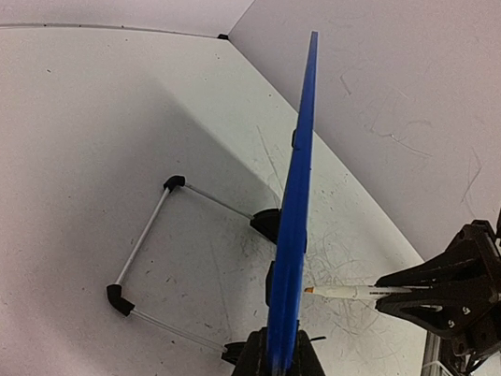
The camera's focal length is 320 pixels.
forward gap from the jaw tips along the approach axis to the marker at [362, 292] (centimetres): 8.9
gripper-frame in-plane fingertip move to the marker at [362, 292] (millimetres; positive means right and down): 55, 70
